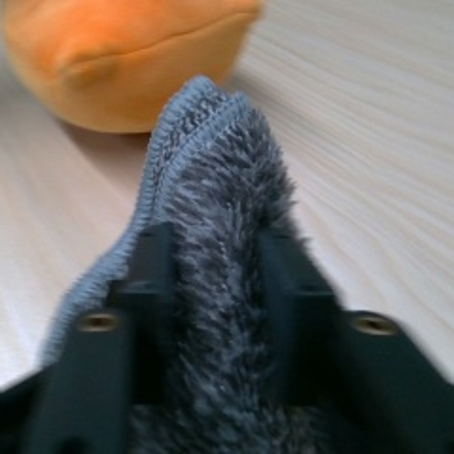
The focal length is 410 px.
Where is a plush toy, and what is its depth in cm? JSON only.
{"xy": [106, 53], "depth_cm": 18.8}
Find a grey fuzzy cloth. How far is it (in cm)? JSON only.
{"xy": [216, 190], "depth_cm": 9.4}
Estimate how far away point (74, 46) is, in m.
0.186
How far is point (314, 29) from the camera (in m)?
0.327
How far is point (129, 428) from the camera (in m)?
0.050
